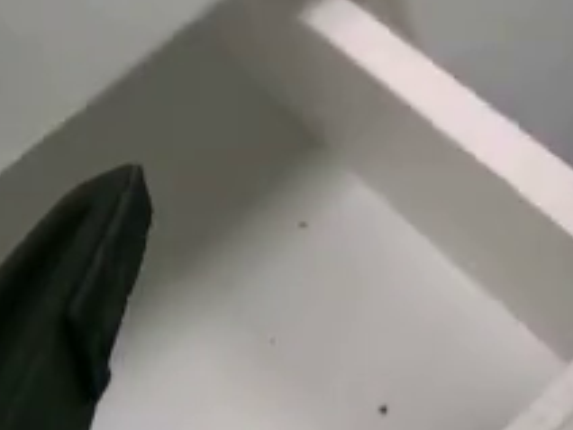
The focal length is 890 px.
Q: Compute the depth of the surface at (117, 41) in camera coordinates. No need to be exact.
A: ~27 cm
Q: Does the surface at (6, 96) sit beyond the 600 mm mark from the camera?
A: no
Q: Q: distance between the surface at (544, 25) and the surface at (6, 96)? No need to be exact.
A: ~25 cm
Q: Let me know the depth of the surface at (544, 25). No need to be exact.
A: ~40 cm
